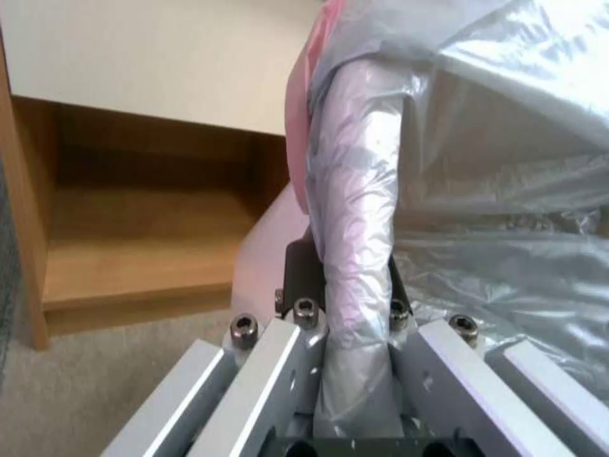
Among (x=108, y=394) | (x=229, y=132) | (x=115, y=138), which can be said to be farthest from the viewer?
(x=229, y=132)

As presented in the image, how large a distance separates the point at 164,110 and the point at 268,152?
349 millimetres

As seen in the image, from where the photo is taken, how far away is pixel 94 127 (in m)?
0.59

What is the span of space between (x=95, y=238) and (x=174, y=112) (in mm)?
242

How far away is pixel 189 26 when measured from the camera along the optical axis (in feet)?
1.00

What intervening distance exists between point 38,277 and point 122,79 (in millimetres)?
220

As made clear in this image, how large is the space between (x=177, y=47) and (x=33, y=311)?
1.014ft

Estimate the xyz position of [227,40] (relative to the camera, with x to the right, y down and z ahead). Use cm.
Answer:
(-8.1, -15.0, 32.8)

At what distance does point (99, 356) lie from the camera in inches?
17.14

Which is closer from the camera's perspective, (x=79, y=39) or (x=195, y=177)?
(x=79, y=39)

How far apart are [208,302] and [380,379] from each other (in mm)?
479

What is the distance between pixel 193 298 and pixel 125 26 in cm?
31.9

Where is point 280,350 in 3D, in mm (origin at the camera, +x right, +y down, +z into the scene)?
(-6, 24, 81)

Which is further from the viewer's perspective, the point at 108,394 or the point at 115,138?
the point at 115,138

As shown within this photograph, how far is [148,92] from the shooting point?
31.9cm

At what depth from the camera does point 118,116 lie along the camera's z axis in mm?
597

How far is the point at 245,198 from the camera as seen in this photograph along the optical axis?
2.194ft

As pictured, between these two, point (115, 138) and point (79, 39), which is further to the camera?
point (115, 138)

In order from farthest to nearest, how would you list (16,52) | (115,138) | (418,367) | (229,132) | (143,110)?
(229,132)
(115,138)
(143,110)
(16,52)
(418,367)

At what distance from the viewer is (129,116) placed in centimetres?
60.6

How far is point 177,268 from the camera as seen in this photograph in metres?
0.49

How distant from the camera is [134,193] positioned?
0.56 meters

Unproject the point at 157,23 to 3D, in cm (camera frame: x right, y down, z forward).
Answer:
(-13.8, -14.6, 29.2)
